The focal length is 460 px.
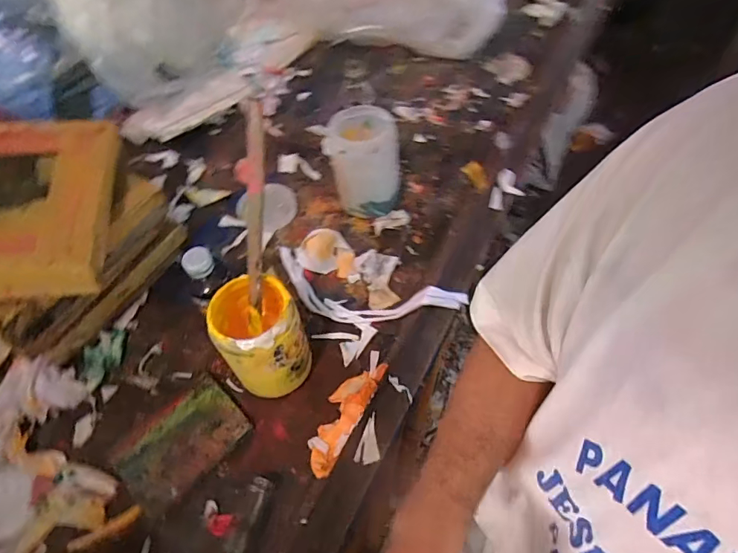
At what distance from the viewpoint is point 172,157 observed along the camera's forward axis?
0.820 meters

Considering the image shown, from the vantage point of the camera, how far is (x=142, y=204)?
60.3 cm

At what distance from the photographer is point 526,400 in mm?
394

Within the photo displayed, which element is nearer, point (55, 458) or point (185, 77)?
point (55, 458)

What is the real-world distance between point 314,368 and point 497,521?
0.284 meters

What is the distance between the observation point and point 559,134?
195.9 cm

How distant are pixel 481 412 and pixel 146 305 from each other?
19.69 inches

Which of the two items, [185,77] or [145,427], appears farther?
[185,77]

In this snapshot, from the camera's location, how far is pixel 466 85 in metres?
0.897

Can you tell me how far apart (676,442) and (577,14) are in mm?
1097

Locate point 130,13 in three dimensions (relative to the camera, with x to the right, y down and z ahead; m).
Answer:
(-0.346, -0.383, 0.690)

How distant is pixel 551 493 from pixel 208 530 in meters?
0.376

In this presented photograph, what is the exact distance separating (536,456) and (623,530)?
9.1 centimetres

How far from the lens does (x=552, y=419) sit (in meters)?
0.322

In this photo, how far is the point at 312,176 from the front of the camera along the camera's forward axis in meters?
0.792

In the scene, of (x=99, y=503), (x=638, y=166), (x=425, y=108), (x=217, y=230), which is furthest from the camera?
(x=425, y=108)

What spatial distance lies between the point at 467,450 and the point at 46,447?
51.0 centimetres

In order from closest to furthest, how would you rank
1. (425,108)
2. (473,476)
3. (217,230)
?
(473,476), (217,230), (425,108)

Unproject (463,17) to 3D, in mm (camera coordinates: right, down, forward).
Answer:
(184, -502, 915)

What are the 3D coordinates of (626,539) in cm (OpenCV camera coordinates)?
(14.7, 15.1, 26.0)

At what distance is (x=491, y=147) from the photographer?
82.2cm

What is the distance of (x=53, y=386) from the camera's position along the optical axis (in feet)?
1.920

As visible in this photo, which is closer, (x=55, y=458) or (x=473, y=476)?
(x=473, y=476)
